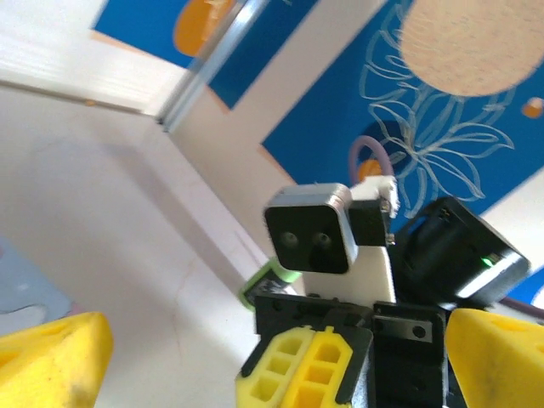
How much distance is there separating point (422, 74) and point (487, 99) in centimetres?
12.1

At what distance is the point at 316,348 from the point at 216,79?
0.776 meters

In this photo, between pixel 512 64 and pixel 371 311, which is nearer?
pixel 371 311

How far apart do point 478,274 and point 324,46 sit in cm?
62.3

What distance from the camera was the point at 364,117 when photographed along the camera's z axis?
0.677 metres

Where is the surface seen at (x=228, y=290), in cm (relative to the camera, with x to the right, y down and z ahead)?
(-7.1, 14.1, 53.2)

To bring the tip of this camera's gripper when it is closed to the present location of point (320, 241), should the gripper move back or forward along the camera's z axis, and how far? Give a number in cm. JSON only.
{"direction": "forward", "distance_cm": 7.7}

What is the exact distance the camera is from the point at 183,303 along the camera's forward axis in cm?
45.0

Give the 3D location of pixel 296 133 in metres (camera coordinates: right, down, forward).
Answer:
(0.052, -0.151, 0.739)

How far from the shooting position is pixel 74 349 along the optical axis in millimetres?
79

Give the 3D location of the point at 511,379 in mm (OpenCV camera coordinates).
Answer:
(50, 37, 70)

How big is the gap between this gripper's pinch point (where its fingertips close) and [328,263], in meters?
0.086

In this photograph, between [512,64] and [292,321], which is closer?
[292,321]

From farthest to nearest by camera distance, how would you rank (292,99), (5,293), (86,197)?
(292,99) → (86,197) → (5,293)

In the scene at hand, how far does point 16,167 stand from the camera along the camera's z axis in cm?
42.1

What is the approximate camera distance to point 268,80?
759 millimetres

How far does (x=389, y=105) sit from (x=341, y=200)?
1.847ft

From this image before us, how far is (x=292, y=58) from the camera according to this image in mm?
733

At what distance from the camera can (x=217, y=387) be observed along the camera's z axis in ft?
1.296

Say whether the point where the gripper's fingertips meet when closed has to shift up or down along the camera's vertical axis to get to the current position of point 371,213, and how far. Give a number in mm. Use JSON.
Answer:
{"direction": "up", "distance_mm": 29}

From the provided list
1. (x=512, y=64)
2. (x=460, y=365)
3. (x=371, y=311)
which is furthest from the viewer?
(x=512, y=64)

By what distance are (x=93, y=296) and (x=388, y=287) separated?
32.9 centimetres

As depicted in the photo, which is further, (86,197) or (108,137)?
(108,137)

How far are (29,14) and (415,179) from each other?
2.293ft

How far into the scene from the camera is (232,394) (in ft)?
1.313

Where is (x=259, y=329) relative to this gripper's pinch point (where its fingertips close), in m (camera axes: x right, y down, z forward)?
(-0.009, 0.040, 0.103)

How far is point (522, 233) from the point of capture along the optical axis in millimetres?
578
